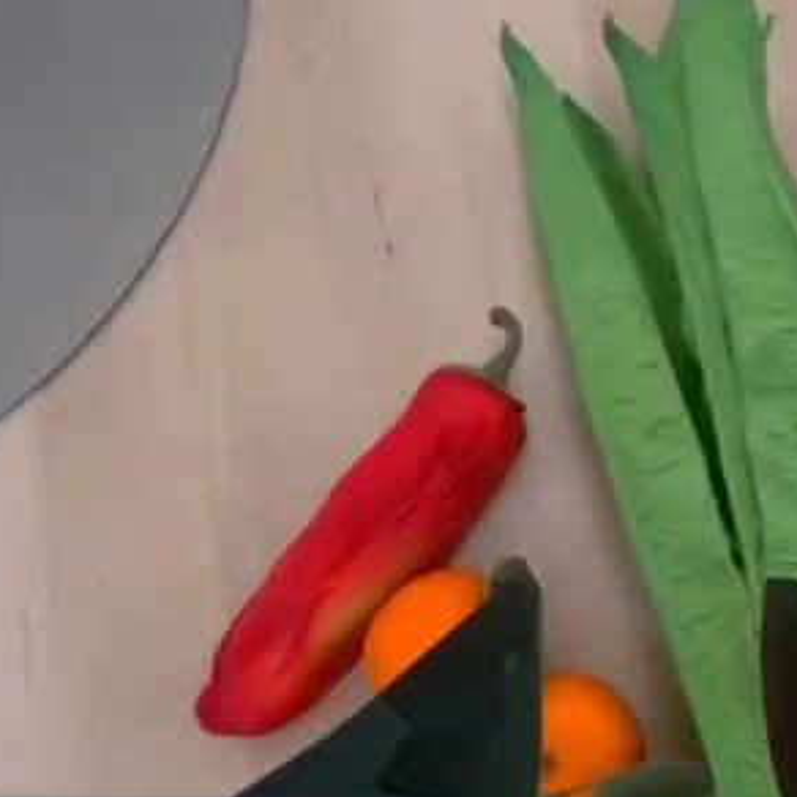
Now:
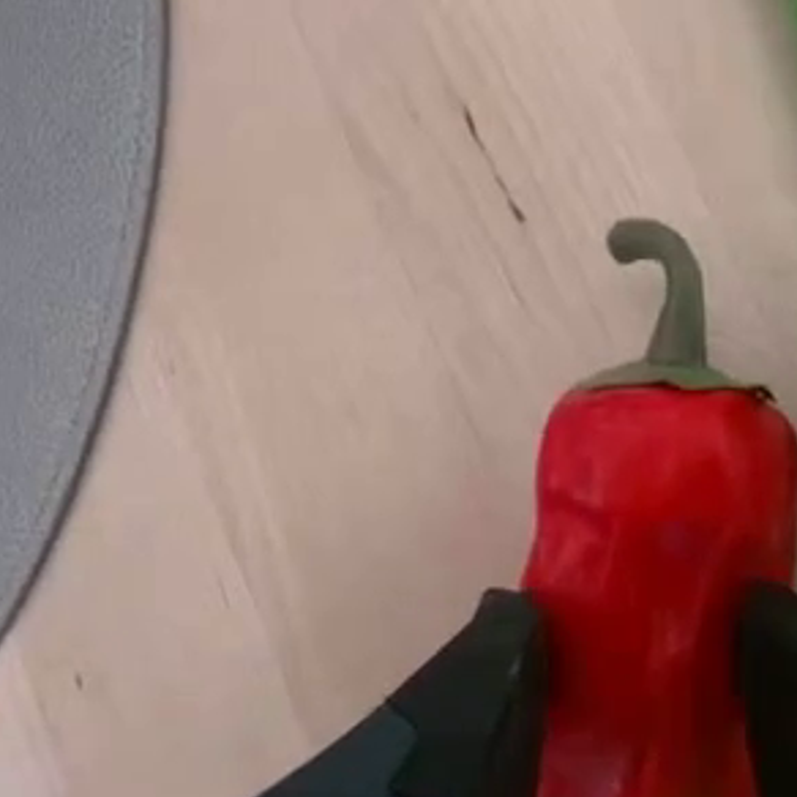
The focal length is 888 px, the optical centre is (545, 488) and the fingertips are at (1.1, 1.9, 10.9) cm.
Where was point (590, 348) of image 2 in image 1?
[413, 329]
